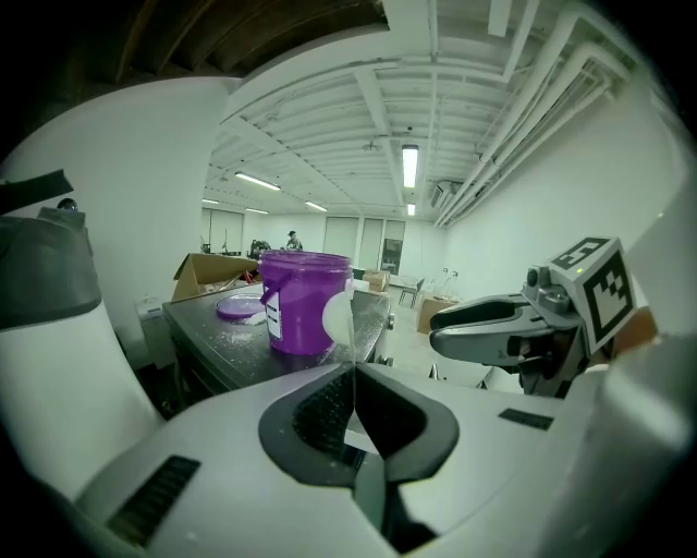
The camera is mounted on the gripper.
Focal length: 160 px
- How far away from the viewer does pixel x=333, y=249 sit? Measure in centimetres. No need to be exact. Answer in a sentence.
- From where the picture was taken, pixel x=333, y=249 is about 497 centimetres away.
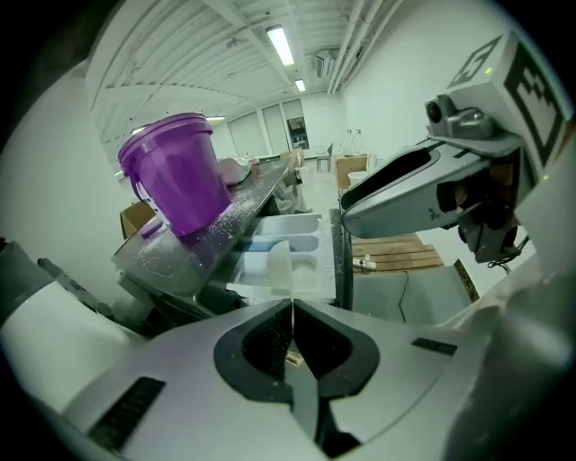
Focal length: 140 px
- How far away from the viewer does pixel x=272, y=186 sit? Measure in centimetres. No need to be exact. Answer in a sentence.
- From where the picture was taken, pixel x=272, y=186 is about 26 centimetres away.
